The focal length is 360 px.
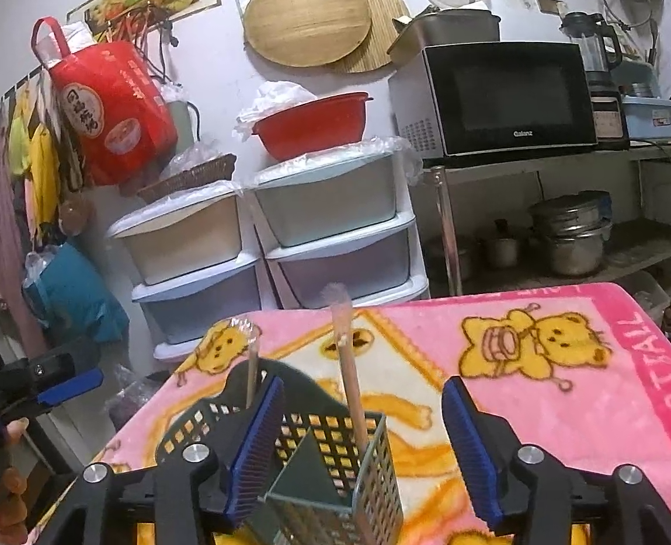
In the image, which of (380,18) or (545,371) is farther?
(380,18)

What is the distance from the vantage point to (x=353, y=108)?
0.744 meters

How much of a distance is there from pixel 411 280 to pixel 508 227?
0.468 meters

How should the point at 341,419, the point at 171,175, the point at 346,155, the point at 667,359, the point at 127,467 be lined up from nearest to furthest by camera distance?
the point at 341,419
the point at 667,359
the point at 127,467
the point at 346,155
the point at 171,175

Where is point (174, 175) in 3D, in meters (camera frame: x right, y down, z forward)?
(-0.378, -0.229, 0.759)

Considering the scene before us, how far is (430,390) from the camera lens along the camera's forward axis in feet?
1.332

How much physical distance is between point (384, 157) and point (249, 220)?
1.120ft

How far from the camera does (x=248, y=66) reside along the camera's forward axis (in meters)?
0.953

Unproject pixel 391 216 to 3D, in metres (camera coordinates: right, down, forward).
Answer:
(0.124, -0.125, 0.787)

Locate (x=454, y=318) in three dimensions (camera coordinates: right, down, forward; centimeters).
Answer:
(19.2, 7.4, 55.4)

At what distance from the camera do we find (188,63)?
92.7cm

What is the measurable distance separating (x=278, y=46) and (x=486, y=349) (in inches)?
38.86

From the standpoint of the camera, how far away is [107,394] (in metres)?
1.129

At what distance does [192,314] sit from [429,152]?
0.696 meters

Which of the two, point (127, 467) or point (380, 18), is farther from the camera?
point (380, 18)

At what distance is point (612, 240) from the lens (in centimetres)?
102.7

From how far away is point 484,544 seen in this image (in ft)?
0.658

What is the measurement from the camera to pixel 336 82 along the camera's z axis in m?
0.990

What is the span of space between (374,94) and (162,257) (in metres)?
0.765

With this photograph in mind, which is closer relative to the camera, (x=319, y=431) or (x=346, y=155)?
(x=319, y=431)

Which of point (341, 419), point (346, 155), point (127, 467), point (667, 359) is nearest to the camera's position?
point (341, 419)

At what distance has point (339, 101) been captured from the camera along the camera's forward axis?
713 millimetres

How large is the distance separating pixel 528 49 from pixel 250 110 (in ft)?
2.172
